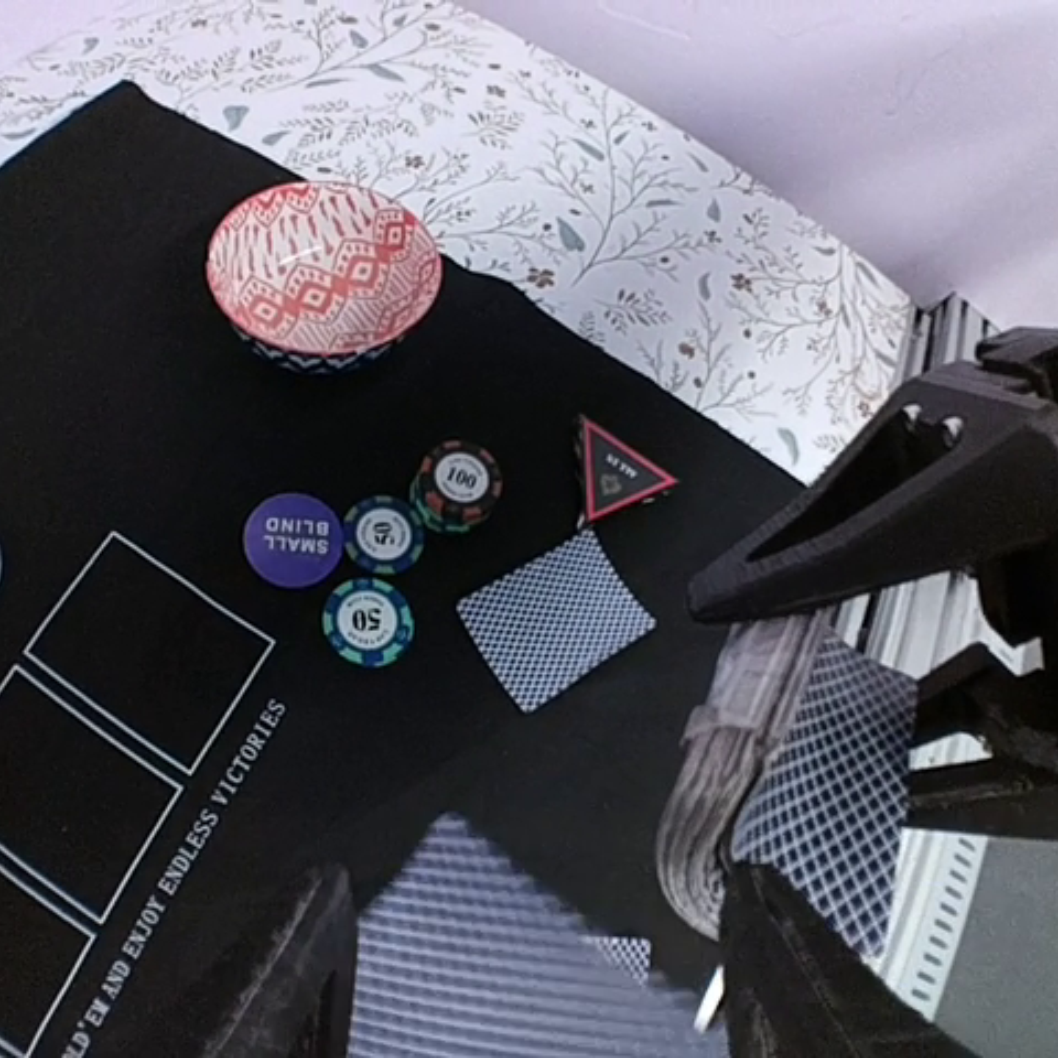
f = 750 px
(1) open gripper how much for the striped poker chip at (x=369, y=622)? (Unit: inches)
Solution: 1.6in
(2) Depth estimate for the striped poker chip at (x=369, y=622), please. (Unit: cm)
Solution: 32.9cm
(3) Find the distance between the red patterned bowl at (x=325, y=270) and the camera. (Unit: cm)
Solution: 39.1cm
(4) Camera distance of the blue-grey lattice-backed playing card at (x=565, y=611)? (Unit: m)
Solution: 0.367m
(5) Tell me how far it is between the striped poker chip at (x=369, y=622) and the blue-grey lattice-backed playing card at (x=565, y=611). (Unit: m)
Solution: 0.097m
